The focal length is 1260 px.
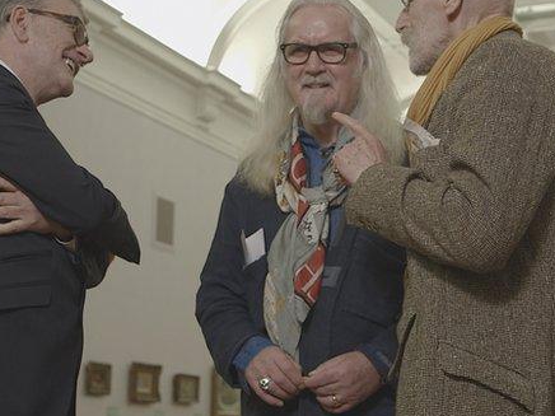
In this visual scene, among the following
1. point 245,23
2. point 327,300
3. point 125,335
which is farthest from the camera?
point 245,23

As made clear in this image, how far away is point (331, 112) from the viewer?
11.6ft

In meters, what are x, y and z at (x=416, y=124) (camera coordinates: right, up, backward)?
(0.32, 0.19, -2.87)

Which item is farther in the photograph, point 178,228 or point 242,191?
point 178,228

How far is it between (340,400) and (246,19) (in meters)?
13.9

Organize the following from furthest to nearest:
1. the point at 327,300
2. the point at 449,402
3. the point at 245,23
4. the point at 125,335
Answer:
the point at 245,23
the point at 125,335
the point at 327,300
the point at 449,402

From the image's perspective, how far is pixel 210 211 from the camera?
1689cm

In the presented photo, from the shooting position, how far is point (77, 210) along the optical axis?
3.16m

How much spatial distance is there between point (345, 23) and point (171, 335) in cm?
1213

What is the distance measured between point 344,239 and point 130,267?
1152cm

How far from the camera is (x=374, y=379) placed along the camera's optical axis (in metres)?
3.17

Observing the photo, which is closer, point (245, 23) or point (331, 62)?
point (331, 62)

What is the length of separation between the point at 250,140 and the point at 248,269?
469 mm

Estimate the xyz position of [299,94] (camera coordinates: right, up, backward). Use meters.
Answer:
(0.06, 0.32, -3.57)

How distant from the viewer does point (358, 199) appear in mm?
2799

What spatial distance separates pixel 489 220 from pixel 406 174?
268 mm

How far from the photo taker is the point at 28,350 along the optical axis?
299 centimetres

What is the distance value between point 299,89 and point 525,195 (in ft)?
3.74

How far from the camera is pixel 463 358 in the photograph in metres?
2.54

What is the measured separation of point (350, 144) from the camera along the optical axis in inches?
118

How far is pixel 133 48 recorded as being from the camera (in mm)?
14657

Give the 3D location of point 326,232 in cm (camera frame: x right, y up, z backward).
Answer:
(13, -6, -338)

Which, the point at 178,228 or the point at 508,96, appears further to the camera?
the point at 178,228
